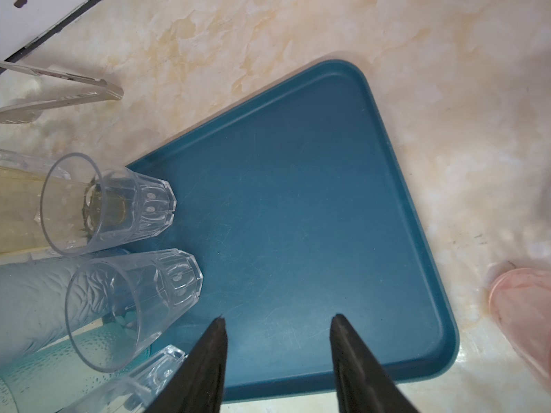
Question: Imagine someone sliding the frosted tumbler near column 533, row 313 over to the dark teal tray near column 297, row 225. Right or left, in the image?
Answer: left

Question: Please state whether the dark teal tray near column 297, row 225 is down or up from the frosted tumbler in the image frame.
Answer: up

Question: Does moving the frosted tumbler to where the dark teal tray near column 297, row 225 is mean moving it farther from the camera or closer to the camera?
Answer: farther

